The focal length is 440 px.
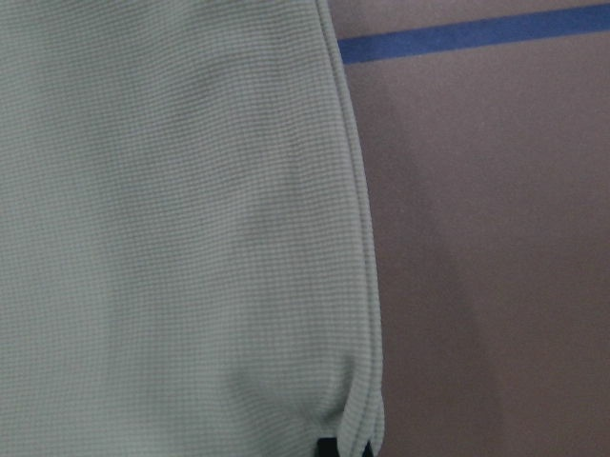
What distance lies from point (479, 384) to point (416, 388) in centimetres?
2.3

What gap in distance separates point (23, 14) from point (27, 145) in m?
0.055

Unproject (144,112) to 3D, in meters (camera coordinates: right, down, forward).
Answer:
(-0.066, -0.046, 0.179)

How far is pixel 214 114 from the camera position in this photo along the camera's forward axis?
0.173 metres

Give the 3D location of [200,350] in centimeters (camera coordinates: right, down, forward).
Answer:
(-4.0, 4.7, 16.8)

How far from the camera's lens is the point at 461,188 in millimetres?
167

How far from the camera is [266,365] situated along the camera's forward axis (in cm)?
15.8

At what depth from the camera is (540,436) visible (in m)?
0.161

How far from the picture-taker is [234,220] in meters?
0.169

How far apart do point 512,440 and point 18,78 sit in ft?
0.799

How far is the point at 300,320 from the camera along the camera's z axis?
160 millimetres

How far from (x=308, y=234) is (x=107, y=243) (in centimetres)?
8.3

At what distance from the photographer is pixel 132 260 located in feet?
0.582

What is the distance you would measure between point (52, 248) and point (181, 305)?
0.200 feet

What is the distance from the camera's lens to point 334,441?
0.501 ft

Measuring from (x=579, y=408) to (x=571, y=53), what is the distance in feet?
0.431

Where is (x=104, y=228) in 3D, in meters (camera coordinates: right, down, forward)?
(-0.082, 0.000, 0.179)

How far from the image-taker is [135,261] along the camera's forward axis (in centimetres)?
17.7
